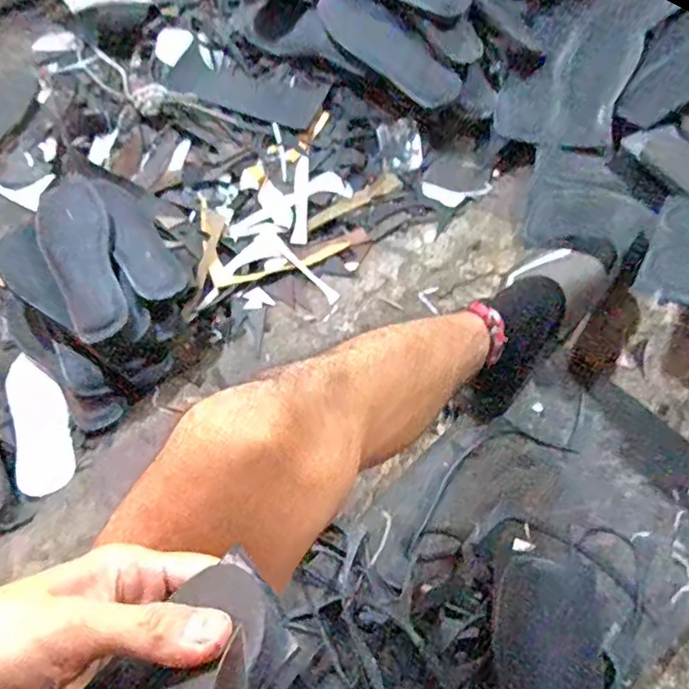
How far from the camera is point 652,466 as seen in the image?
24.73 inches

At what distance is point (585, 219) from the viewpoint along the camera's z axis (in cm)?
74.8

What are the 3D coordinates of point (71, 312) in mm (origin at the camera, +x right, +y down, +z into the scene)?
(-333, -39, 702)

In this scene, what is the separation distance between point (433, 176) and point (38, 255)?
1.799ft

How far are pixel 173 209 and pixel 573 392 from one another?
1.970 feet

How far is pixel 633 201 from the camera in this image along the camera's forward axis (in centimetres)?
73.3

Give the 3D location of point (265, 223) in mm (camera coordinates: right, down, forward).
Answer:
(-114, -174, 835)

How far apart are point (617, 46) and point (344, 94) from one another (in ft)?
1.307

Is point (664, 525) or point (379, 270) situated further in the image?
point (379, 270)

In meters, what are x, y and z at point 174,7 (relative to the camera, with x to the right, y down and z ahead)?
(-0.293, -0.578, 1.012)

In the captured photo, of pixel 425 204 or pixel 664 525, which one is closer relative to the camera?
pixel 664 525

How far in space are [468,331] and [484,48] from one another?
1.836ft

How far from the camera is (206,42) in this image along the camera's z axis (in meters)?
0.945

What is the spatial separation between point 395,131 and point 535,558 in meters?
0.616

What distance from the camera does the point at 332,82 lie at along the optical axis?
88.9 centimetres

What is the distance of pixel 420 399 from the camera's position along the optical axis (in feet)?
1.410

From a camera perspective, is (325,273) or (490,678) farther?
(325,273)

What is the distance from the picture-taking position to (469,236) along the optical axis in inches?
30.37

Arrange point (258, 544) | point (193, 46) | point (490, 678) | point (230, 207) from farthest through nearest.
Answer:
point (193, 46)
point (230, 207)
point (490, 678)
point (258, 544)

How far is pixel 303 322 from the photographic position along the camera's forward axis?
29.08 inches

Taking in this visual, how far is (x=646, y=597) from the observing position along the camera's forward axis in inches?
22.14

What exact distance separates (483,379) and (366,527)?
0.712 ft

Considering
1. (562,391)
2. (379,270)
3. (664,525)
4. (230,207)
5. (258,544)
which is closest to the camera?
(258,544)
